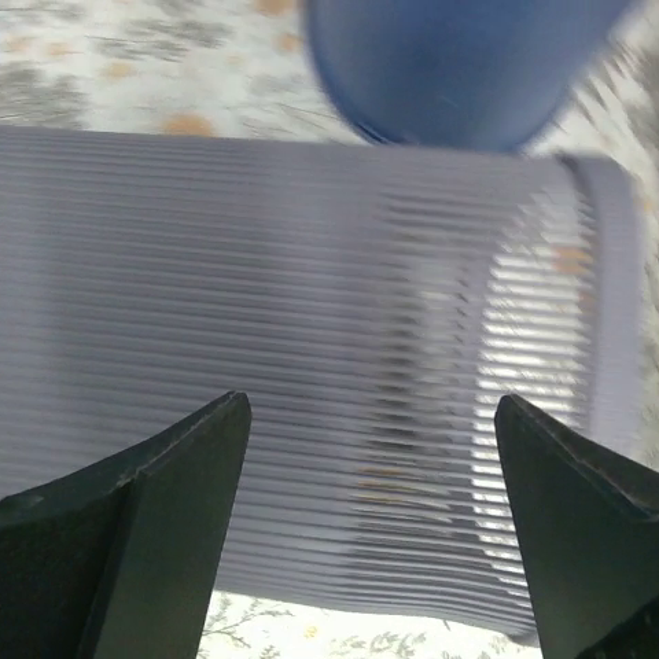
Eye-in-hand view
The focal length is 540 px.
### Robot, how far forward along the gripper's pointing direction is the blue container at [460, 74] from your fingertips (cm)? Answer in JSON.
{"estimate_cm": 25.9}

### How far does the blue container at [460, 74] sit to either side of the jaws (cm)? Answer in JSON. Count right as positive.
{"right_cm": 5.3}

